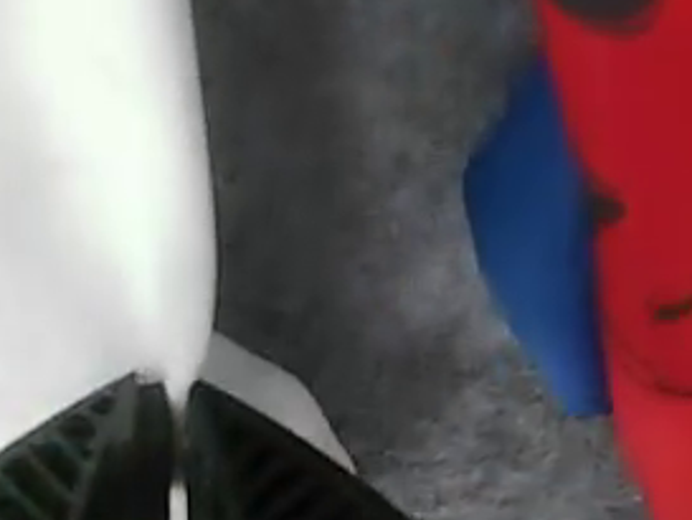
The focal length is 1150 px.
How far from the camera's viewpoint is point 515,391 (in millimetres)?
170

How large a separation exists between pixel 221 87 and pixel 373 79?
18 millimetres

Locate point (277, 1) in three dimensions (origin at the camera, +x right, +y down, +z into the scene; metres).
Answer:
(-0.008, -0.030, 0.134)

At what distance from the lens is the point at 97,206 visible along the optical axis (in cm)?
14.4

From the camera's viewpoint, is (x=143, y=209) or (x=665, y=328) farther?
(x=143, y=209)

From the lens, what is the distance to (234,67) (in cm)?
13.9

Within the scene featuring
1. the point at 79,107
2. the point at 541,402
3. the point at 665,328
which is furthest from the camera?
the point at 541,402

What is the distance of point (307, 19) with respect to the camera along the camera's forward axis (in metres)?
0.135

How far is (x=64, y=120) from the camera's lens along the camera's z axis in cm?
14.0

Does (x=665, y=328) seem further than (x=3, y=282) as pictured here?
No

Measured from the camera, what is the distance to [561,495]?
184 mm

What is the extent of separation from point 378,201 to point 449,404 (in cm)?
3.8

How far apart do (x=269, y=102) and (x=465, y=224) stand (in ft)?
0.101

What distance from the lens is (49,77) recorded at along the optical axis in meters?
0.138

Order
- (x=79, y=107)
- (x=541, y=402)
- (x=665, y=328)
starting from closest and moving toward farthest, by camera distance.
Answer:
(x=665, y=328) → (x=79, y=107) → (x=541, y=402)

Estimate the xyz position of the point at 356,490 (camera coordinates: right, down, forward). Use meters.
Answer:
(0.001, 0.022, 0.111)

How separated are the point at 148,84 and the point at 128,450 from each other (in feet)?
0.141

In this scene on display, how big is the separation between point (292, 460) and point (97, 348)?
0.150 feet

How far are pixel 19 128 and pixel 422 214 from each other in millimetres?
53

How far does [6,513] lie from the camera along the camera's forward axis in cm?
10.3

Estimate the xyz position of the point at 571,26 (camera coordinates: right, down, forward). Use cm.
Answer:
(1.8, -1.9, 9.6)

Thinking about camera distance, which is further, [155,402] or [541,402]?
[541,402]

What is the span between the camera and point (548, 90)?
12.2 cm
